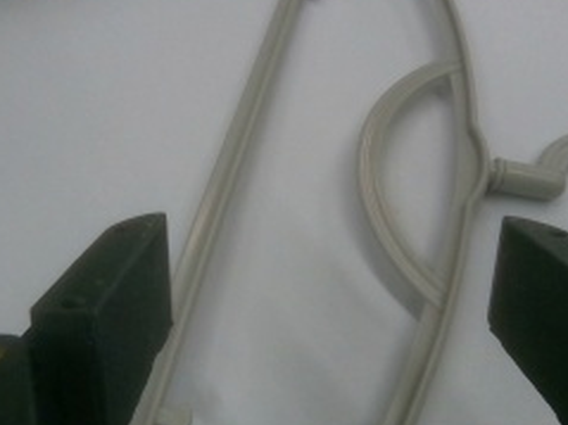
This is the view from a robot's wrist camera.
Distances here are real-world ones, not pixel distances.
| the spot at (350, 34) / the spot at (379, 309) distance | 14.7 cm |
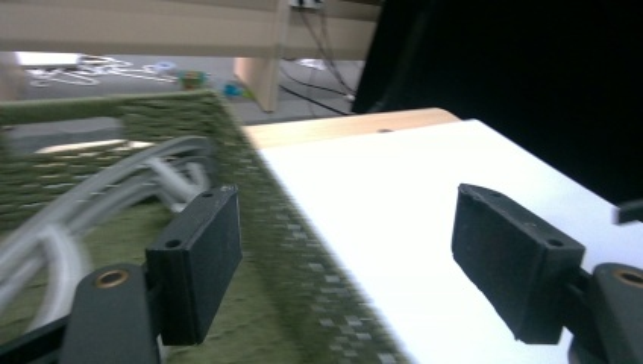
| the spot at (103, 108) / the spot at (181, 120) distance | 6.7 cm |
